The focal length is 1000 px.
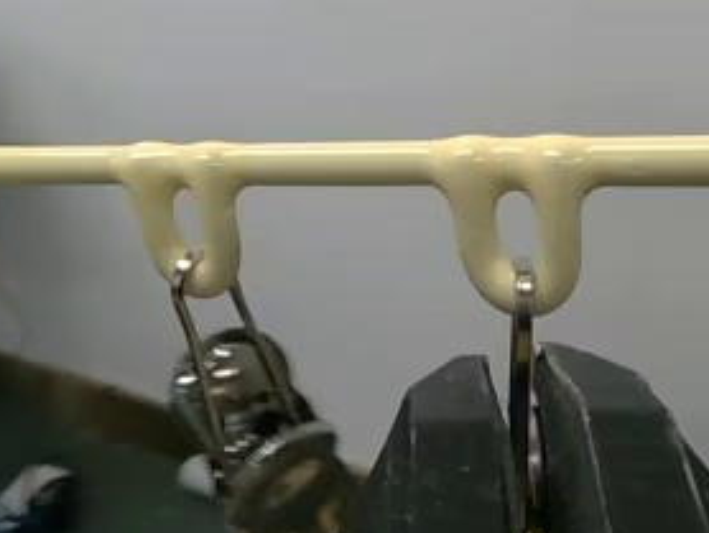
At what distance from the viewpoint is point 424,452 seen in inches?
3.06

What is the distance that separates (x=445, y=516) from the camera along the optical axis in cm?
7.1

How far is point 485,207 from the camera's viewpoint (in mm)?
112

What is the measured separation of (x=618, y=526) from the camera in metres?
0.069

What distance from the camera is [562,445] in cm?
8.3
